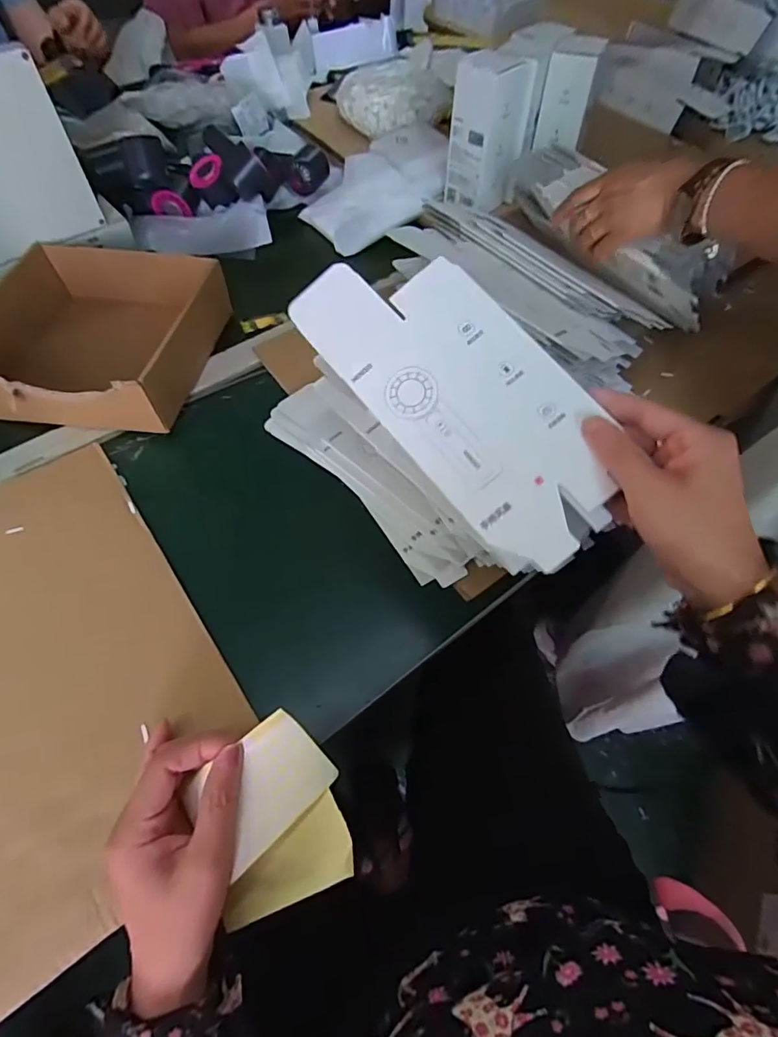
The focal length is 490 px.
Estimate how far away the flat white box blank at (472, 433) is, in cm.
35.5
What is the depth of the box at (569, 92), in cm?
67.2
